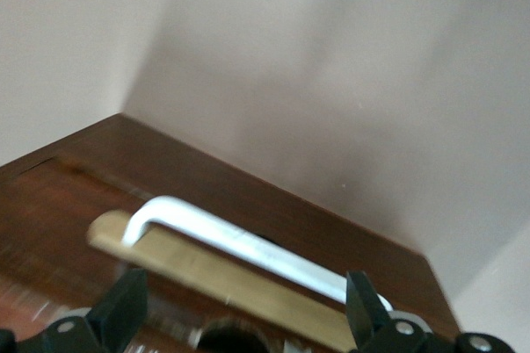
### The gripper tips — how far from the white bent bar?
5.9 centimeters.

